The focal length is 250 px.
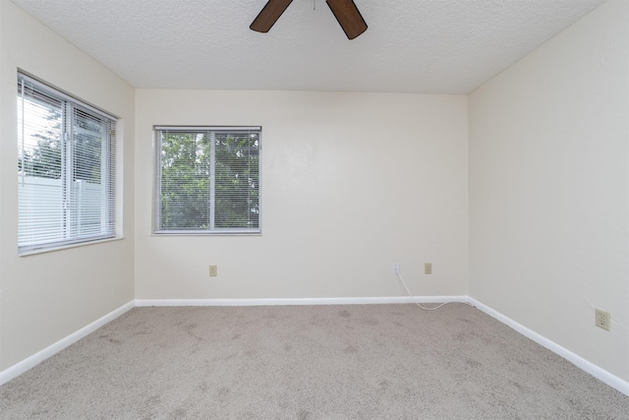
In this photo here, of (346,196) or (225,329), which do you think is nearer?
(225,329)

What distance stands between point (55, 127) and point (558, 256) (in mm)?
3780

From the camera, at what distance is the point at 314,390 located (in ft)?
4.71

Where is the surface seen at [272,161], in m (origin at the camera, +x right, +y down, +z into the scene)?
(-0.44, -0.51, 2.68)

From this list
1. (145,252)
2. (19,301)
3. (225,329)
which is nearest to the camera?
(19,301)

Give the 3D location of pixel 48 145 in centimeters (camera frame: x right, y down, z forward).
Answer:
(-190, -46, 181)

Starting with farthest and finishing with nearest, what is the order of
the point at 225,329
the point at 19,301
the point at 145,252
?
the point at 145,252
the point at 225,329
the point at 19,301

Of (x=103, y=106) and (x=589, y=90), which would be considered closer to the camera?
(x=589, y=90)

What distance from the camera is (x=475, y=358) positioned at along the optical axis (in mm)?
1735

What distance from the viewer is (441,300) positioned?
9.01 feet

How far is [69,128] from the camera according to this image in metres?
1.98

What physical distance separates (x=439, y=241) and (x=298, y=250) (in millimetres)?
1547

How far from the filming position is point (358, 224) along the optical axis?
2727 millimetres

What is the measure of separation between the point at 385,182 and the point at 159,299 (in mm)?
2688

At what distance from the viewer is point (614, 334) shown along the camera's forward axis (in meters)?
1.49

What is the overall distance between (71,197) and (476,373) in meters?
3.17

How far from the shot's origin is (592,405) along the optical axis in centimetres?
134

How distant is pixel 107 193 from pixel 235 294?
156 cm

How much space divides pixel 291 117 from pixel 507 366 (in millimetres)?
2707

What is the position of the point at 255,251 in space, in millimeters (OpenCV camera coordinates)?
(-631, 438, 2684)

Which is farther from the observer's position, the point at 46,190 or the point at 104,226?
the point at 104,226

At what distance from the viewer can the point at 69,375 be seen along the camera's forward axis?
1.57 meters

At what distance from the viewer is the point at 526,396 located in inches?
54.9
